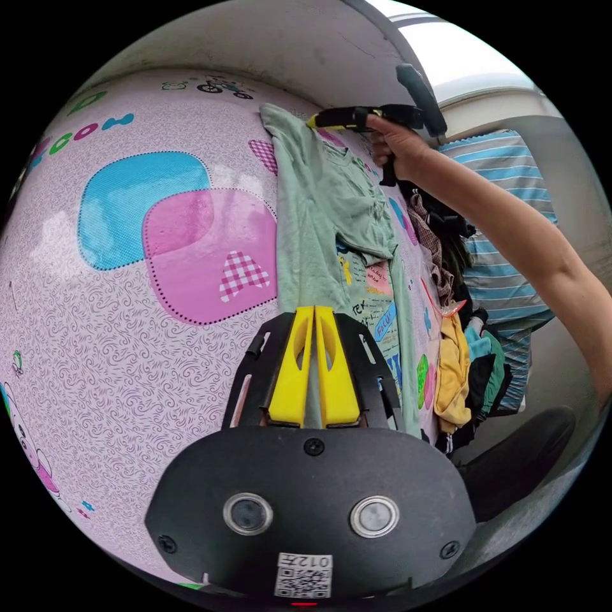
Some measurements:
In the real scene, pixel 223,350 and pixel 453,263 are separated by 0.958m, point to point.
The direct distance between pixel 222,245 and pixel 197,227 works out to 0.031m.
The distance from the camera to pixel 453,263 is 0.667m.
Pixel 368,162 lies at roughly 0.539m from the camera.
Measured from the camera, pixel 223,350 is 0.142m away.
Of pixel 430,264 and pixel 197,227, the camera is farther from pixel 430,264.
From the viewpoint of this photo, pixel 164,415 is 0.099m away.
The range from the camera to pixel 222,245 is 0.155m.
